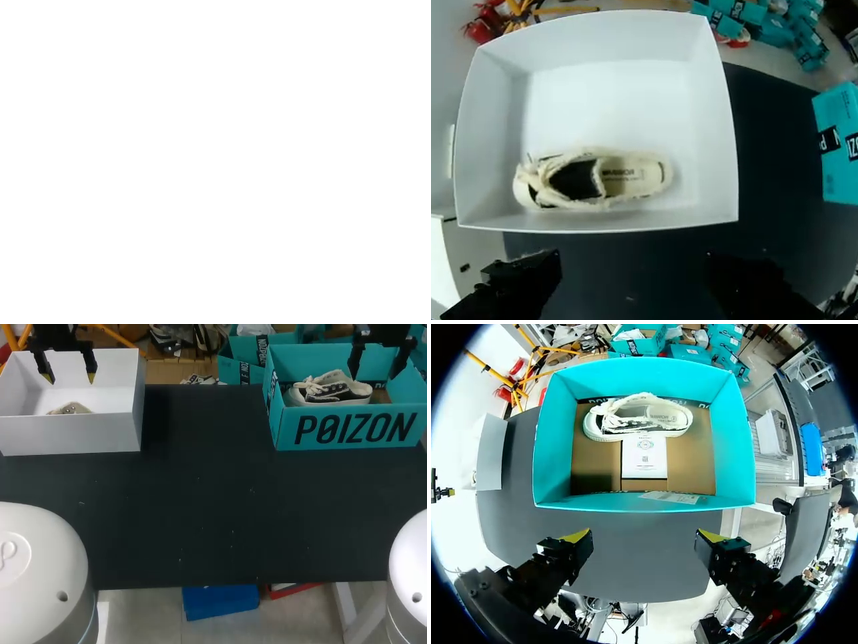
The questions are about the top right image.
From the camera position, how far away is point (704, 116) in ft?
0.994

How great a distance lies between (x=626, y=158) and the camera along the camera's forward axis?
306mm

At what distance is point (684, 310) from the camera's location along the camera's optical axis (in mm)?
319

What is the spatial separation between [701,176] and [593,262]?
248mm

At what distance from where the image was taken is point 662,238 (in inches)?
13.12

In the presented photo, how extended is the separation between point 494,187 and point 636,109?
0.296 metres

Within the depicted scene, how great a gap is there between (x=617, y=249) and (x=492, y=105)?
13.96 inches

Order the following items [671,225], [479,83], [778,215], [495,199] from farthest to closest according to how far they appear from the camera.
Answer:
[778,215] → [495,199] → [479,83] → [671,225]

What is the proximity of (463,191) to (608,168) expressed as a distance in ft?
0.778

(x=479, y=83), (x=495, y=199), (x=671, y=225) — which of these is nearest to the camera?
(x=671, y=225)

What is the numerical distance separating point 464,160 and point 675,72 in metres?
0.404

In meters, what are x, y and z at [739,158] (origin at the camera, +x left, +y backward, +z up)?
(-0.186, -0.361, 0.008)

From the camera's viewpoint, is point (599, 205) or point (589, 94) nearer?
point (599, 205)

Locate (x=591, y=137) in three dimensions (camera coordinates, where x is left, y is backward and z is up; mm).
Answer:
(91, -341, 41)

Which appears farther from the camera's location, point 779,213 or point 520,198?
point 779,213

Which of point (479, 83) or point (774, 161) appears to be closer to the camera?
point (479, 83)

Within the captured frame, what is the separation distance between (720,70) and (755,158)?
0.218 m

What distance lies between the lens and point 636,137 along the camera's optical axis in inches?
13.66

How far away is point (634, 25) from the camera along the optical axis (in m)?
0.265

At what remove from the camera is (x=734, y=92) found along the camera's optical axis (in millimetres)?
377

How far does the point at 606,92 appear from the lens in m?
0.352

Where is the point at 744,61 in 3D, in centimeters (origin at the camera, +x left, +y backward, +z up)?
(-74.5, -122.8, 75.8)

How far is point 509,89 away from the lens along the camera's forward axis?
0.333m
